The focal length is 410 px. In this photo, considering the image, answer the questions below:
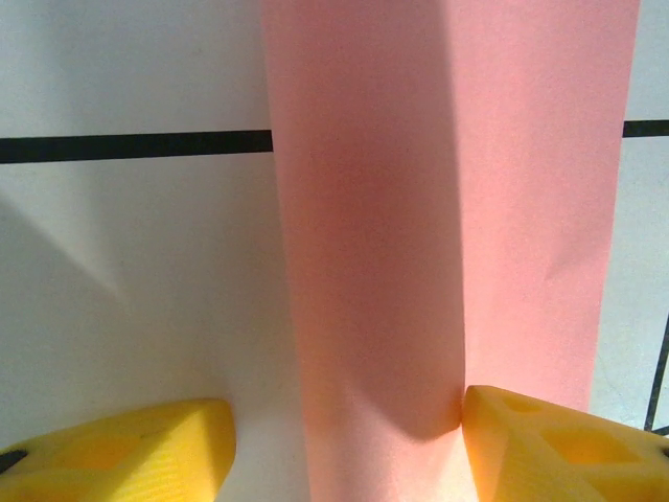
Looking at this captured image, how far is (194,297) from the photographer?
0.251 ft

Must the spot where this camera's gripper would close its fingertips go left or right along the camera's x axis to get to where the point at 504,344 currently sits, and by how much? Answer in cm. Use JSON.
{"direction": "right", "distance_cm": 4.1}

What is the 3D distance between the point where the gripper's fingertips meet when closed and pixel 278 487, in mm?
24

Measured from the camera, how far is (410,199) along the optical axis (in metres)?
0.078

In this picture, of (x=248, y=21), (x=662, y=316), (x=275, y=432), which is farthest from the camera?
(x=662, y=316)

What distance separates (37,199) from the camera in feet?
0.212

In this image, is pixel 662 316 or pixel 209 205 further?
pixel 662 316

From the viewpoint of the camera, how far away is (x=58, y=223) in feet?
0.218

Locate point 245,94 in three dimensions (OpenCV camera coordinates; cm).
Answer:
(-1.5, -2.7, 6.9)

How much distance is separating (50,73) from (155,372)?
5.3 centimetres

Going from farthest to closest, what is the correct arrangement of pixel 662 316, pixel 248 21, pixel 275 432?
pixel 662 316 → pixel 275 432 → pixel 248 21

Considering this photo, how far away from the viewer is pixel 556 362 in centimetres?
11.0

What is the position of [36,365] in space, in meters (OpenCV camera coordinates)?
(-0.052, 0.020, 0.072)

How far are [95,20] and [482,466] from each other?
10.4 centimetres

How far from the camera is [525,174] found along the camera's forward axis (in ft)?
0.290

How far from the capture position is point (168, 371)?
0.259 feet

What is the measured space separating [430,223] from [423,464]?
0.187 ft

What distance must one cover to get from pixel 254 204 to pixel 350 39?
32 millimetres

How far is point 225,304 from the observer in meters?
0.079

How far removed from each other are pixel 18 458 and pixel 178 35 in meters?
0.069

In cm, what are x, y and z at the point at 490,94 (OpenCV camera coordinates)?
(3.1, -3.1, 8.0)

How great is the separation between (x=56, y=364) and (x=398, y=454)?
71 millimetres

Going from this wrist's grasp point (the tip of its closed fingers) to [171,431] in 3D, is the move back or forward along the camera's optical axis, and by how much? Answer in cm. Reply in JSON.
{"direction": "back", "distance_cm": 2.4}

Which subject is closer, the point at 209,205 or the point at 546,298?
the point at 209,205

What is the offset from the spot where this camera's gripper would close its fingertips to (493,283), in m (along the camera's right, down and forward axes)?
(0.036, -0.027, 0.001)

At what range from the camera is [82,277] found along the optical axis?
70 mm

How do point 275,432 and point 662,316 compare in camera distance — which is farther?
point 662,316
